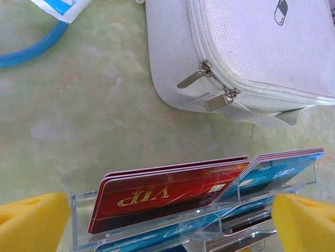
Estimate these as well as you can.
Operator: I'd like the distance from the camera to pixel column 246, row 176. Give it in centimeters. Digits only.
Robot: 13.4
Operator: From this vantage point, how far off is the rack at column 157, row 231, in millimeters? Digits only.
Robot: 115
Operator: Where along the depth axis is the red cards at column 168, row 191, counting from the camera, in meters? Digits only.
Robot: 0.107
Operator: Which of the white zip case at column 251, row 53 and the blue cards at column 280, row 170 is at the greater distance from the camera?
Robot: white zip case
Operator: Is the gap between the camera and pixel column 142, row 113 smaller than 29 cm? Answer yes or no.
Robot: Yes
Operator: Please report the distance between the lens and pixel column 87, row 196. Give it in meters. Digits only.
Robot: 0.178
